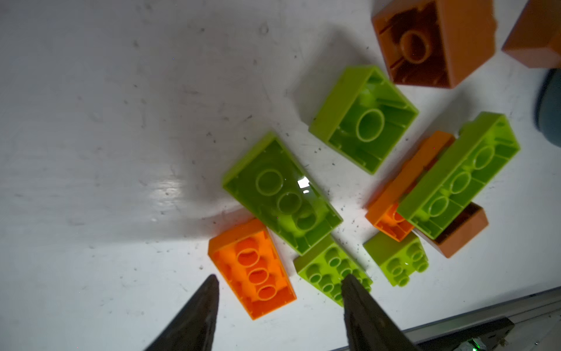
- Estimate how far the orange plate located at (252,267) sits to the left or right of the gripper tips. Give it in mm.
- Left: 15mm.
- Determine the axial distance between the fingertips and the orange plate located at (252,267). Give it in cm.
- 1.8cm.
